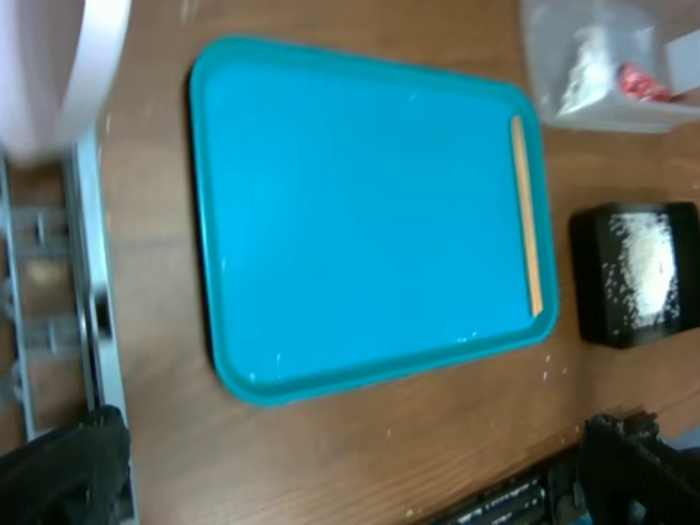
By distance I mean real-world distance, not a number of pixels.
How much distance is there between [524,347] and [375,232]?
0.24m

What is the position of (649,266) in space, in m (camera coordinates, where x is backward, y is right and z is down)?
(-0.698, 0.449, 0.005)

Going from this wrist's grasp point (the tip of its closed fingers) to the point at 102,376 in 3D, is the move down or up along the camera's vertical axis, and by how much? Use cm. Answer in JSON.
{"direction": "down", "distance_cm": 2.6}

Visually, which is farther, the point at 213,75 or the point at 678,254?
the point at 678,254

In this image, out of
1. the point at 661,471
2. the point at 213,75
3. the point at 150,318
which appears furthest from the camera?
the point at 213,75

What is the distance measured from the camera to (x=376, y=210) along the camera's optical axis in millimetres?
463

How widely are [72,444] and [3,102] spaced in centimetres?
27.3

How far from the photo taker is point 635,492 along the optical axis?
77mm

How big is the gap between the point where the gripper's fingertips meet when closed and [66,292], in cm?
29.7

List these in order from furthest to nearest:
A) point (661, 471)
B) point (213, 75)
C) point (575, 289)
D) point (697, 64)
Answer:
point (697, 64) → point (575, 289) → point (213, 75) → point (661, 471)

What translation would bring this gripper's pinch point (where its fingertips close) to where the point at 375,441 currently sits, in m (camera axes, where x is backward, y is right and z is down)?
(-0.350, 0.024, 0.134)

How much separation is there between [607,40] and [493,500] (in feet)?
1.95

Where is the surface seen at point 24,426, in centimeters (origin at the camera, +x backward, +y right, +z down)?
(-30.5, -21.0, 10.6)

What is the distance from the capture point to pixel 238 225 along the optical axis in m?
0.39

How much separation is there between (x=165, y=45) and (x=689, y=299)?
79.1cm

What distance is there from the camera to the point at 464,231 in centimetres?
51.8

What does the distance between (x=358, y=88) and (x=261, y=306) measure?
0.761ft

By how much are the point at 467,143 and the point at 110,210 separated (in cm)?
37.0

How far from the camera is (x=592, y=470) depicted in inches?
3.53

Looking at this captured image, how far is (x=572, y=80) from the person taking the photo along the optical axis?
23.45 inches

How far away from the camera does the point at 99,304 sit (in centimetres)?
25.9

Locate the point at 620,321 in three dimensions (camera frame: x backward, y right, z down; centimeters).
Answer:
(-65.2, 37.8, 8.2)

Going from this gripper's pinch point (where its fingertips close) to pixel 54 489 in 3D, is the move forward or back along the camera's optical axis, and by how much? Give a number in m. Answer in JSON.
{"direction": "back", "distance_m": 0.022}

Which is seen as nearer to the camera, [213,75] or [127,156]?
[127,156]

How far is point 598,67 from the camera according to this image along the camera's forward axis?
1.996 feet

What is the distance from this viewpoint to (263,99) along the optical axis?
0.41 m

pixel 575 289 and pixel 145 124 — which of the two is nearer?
pixel 145 124
